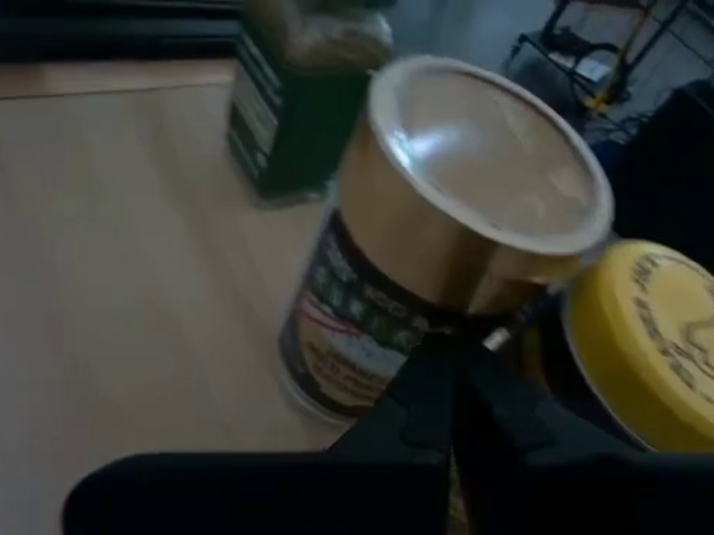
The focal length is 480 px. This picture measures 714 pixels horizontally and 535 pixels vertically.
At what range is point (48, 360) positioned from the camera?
15.9 cm

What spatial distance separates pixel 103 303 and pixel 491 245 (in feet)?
0.469

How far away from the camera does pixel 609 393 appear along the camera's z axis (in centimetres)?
8.8

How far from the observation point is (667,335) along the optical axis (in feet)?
0.295

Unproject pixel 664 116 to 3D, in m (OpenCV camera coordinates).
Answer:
(1.068, -0.526, 1.585)

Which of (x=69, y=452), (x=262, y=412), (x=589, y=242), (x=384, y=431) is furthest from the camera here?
(x=262, y=412)

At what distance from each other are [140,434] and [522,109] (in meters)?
0.145

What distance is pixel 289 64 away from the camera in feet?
0.531

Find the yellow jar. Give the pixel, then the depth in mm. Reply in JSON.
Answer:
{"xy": [673, 349], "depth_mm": 89}

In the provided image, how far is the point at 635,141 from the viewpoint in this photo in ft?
5.544

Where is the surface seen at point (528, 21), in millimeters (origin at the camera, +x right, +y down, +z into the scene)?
(1035, -1482, 2823)

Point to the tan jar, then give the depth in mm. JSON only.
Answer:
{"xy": [412, 254], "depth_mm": 94}

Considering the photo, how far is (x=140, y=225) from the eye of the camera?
0.197 m

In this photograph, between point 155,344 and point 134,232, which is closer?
point 155,344

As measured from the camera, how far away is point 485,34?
2518 millimetres

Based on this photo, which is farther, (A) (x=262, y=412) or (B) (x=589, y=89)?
(B) (x=589, y=89)

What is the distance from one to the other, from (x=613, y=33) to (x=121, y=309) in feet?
11.256

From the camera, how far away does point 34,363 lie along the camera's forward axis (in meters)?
0.158

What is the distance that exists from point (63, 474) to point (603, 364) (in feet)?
0.479
